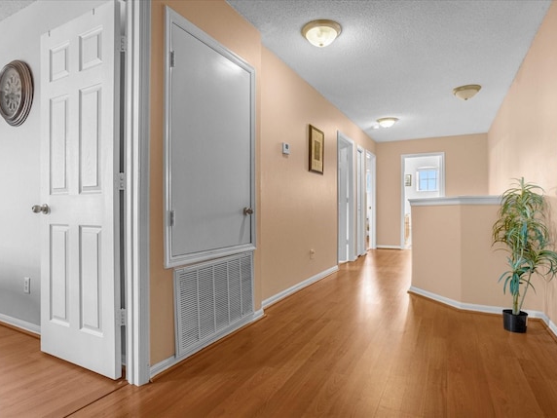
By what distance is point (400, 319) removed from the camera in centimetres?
292

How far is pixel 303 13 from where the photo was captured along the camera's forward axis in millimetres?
2760

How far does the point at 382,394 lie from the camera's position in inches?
68.8

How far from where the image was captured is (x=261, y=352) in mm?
2276

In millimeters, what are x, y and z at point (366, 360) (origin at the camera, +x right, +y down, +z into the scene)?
(549, 939, 2140)

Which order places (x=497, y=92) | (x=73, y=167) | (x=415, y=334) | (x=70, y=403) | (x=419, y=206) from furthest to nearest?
1. (x=497, y=92)
2. (x=419, y=206)
3. (x=415, y=334)
4. (x=73, y=167)
5. (x=70, y=403)

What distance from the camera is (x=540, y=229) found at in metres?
2.76

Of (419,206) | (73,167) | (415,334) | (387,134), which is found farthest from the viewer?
(387,134)

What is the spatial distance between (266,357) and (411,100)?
14.1 ft

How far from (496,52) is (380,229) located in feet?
16.6

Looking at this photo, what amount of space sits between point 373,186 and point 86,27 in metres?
6.87

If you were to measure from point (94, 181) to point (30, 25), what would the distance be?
1.64 m

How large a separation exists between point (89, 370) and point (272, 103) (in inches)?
104

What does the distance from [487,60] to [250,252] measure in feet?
10.6

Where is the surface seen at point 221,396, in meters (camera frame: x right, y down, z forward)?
(-0.29, 0.95, 1.76)

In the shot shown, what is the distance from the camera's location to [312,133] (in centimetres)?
427

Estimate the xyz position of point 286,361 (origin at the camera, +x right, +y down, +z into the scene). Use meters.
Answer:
(0.05, 0.94, 2.13)

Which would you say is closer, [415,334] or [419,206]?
[415,334]

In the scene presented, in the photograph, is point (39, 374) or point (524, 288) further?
point (524, 288)

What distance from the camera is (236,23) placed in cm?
272

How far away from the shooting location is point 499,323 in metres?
2.81

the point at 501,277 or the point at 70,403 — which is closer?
the point at 70,403

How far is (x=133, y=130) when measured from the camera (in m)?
1.90
